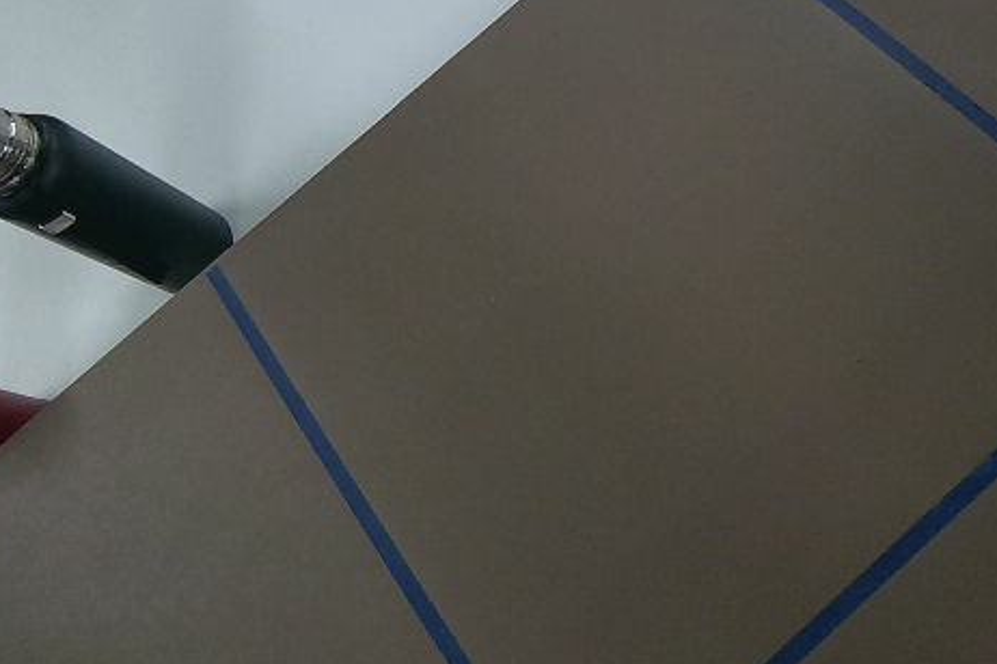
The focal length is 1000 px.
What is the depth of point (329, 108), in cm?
81.0
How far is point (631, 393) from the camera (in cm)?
55.1
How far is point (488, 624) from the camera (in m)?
0.52
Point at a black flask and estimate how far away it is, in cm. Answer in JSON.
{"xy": [33, 171], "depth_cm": 61.0}
